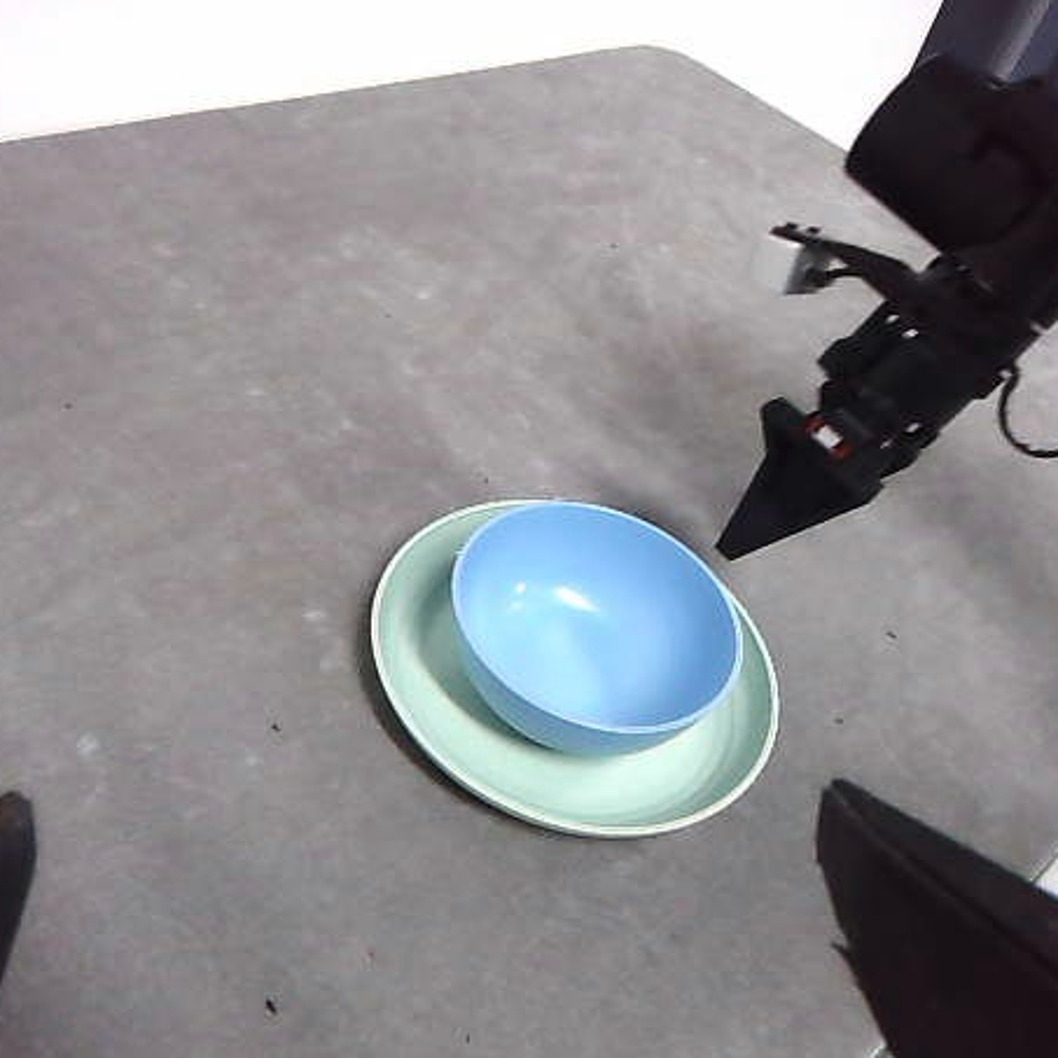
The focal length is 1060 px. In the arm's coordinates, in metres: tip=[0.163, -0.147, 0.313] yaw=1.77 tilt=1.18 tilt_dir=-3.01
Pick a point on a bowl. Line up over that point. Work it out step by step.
Bowl: pixel (592, 617)
Going straight down, the gripper lands: below the image
Offset right in the image ≈ 0.123 m
Offset up in the image ≈ 0.305 m
Image right, in the arm's axes = (cos(yaw), sin(yaw)) = (cos(1.77), sin(1.77)) = (-0.198, 0.980)
Image up, in the arm's axes = (-sin(yaw), cos(yaw)) = (-0.980, -0.198)
Move = offset right × image right + offset up × image up = 0.123 × (-0.198, 0.980) + 0.305 × (-0.980, -0.198) = (-0.323, 0.060) m
Target = tip + move = (0.163, -0.147) + (-0.323, 0.060) = (-0.160, -0.087) m
Length of the move = √((-0.323)² + 0.060²) = 0.329 m
Lined up before moving (within 0.02 m)? 0.329 ≥ 0.02, so no
